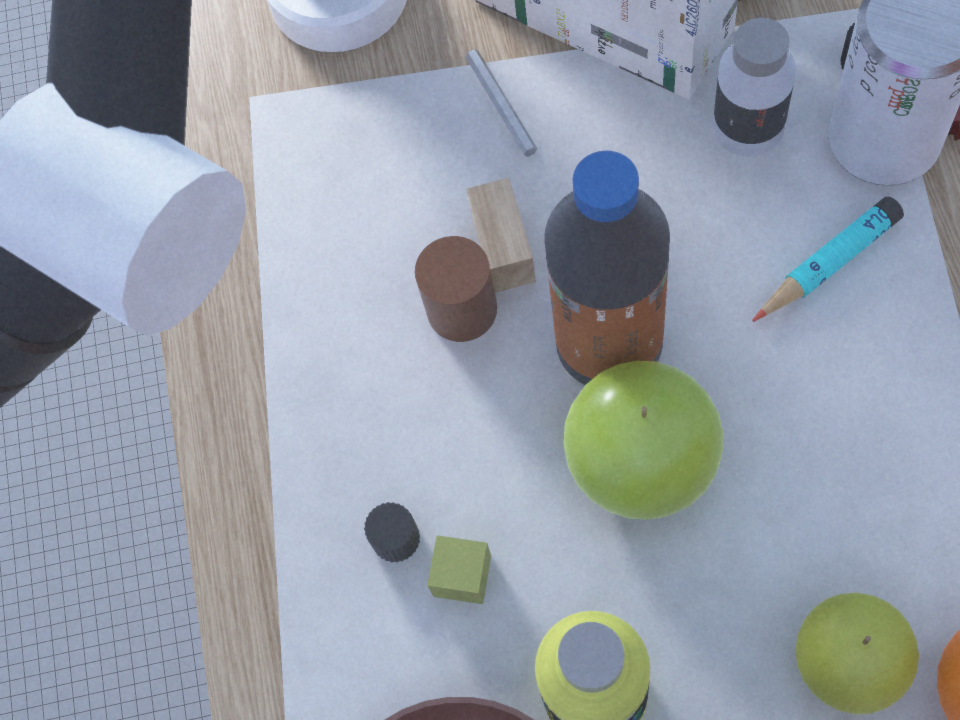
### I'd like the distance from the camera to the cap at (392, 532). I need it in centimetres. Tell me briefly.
Maybe 77.6 centimeters.

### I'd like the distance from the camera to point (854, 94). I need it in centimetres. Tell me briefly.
Maybe 79.1 centimeters.

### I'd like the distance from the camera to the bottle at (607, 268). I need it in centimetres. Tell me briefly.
Maybe 68.8 centimeters.

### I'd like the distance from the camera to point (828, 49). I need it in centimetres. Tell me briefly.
Maybe 89.1 centimeters.

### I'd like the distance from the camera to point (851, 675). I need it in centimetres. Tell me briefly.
Maybe 70.1 centimeters.

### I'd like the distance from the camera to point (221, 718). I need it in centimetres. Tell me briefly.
Maybe 77.4 centimeters.

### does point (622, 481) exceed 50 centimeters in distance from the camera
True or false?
True

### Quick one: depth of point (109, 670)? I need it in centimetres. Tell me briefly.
I'd estimate 149.1 centimeters.

